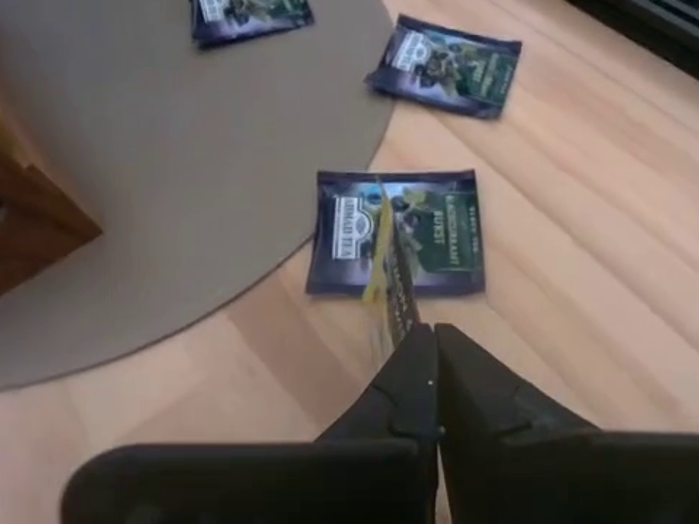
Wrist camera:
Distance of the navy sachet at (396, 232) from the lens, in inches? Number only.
8.2
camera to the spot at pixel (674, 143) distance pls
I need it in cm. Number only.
22.5
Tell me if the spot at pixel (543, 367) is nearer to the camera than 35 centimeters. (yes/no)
yes
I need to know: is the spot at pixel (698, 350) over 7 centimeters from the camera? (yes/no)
yes
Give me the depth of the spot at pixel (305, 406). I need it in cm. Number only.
18.3
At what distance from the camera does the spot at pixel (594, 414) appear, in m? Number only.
0.168
